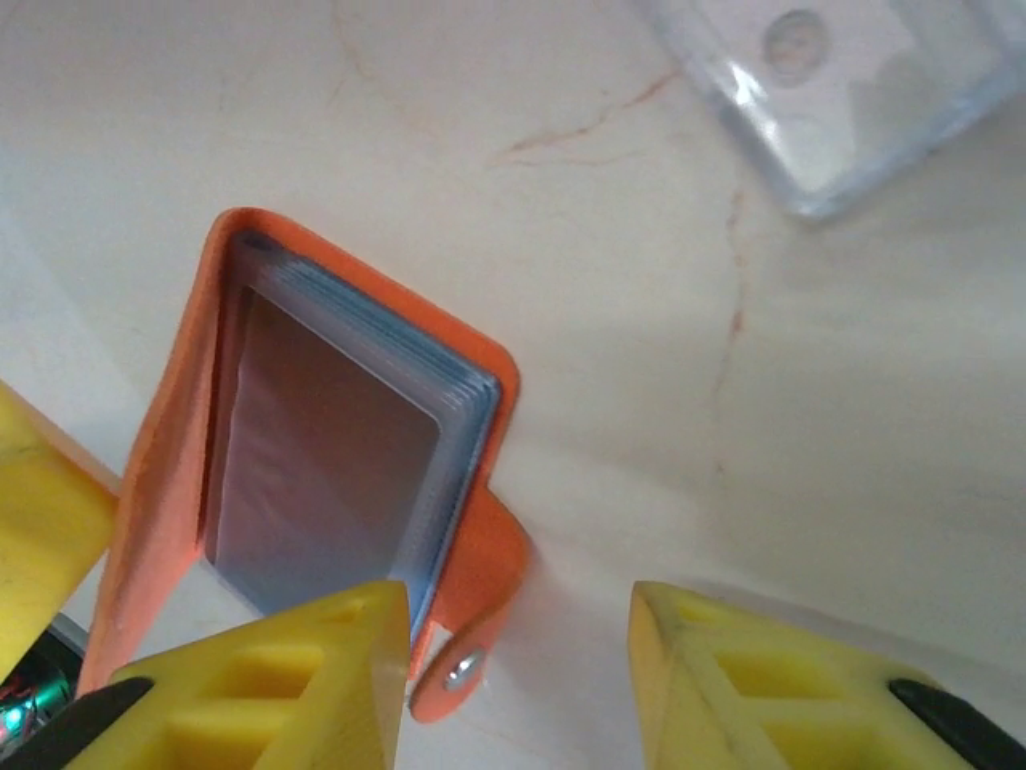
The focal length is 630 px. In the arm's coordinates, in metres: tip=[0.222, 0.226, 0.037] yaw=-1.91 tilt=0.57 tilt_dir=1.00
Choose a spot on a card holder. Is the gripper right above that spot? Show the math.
Card holder: pixel (315, 449)
Where the gripper would land: (595, 529)
Offset right in the picture ≈ -0.066 m
Offset up in the picture ≈ 0.002 m
Picture right, in the arm's axes = (cos(yaw), sin(yaw)) = (cos(-1.91), sin(-1.91)) = (-0.333, -0.943)
Picture up, in the arm's axes = (-sin(yaw), cos(yaw)) = (0.943, -0.333)
Move = offset right × picture right + offset up × picture up = -0.066 × (-0.333, -0.943) + 0.002 × (0.943, -0.333) = (0.024, 0.062) m
New position = tip + move = (0.222, 0.226) + (0.024, 0.062) = (0.246, 0.288) m
Length of the move = √(0.024² + 0.062²) = 0.066 m
Lined up (within 0.02 m)? 0.066 ≥ 0.02, so no
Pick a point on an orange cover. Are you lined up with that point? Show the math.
Orange cover: pixel (497, 538)
Where the gripper would land: (595, 529)
Offset right in the picture ≈ -0.021 m
Offset up in the picture ≈ -0.010 m
Picture right, in the arm's axes = (cos(yaw), sin(yaw)) = (cos(-1.91), sin(-1.91)) = (-0.333, -0.943)
Picture up, in the arm's axes = (-sin(yaw), cos(yaw)) = (0.943, -0.333)
Move = offset right × picture right + offset up × picture up = -0.021 × (-0.333, -0.943) + (-0.010) × (0.943, -0.333) = (-0.002, 0.023) m
New position = tip + move = (0.222, 0.226) + (-0.002, 0.023) = (0.220, 0.249) m
Length of the move = √((-0.002)² + 0.023²) = 0.023 m
Lined up (within 0.02 m)? 0.023 ≥ 0.02, so no
